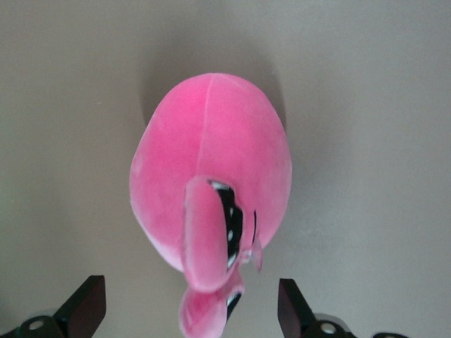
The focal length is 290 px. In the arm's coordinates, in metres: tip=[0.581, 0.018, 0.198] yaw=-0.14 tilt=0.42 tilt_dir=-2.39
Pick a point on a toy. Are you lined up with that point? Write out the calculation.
Toy: pixel (224, 192)
Spot straight below the gripper: (194, 290)
Offset right in the picture ~ 0.010 m
Offset up in the picture ~ 0.048 m
Picture right, in the arm's axes = (cos(yaw), sin(yaw)) = (cos(-0.14), sin(-0.14)) = (0.990, -0.140)
Picture up, in the arm's axes = (-sin(yaw), cos(yaw)) = (0.140, 0.990)
Move = offset right * picture right + offset up * picture up = 0.010 * (0.990, -0.140) + 0.048 * (0.140, 0.990) = (0.017, 0.046) m
New position = tip + move = (0.581, 0.018) + (0.017, 0.046) = (0.598, 0.064) m
Length of the move = sqrt(0.017**2 + 0.046**2) = 0.049 m
Lined up (within 0.02 m)? 0.049 >= 0.02, so no
